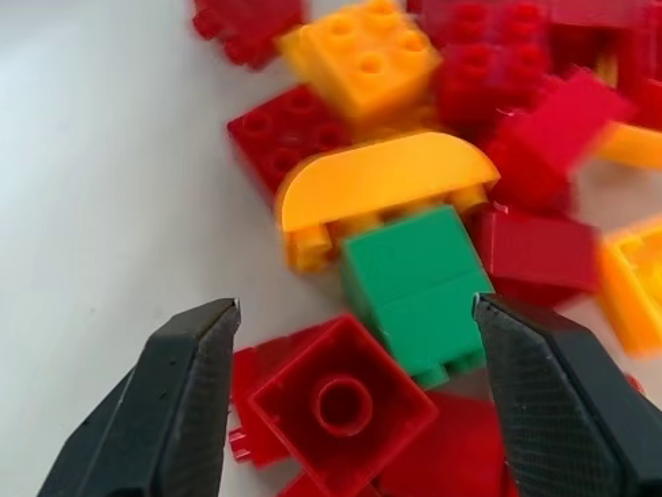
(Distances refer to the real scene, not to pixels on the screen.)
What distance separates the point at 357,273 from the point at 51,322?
0.296ft

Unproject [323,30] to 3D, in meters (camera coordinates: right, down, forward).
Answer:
(-0.002, -0.065, 0.162)

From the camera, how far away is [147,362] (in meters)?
0.073

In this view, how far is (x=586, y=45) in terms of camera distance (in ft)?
0.545

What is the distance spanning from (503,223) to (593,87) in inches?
1.69

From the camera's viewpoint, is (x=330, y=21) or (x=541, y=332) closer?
(x=541, y=332)

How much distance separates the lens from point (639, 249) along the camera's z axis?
0.138 meters

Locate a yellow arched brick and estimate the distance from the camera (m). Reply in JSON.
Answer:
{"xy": [382, 181], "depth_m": 0.142}

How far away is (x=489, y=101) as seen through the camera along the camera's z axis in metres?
0.150

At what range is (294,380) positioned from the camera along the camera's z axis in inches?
4.75

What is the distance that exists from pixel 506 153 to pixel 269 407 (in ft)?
0.290

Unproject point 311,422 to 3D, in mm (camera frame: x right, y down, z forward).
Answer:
(-4, 39, 119)

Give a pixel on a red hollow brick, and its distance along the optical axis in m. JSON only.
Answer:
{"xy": [341, 407], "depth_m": 0.120}

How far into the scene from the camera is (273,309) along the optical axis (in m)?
0.150

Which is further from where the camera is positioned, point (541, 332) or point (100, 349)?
point (100, 349)

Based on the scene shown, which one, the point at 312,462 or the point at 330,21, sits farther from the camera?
the point at 330,21

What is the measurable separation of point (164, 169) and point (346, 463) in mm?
104

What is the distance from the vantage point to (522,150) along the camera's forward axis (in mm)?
138

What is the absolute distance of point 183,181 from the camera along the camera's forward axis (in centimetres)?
16.5
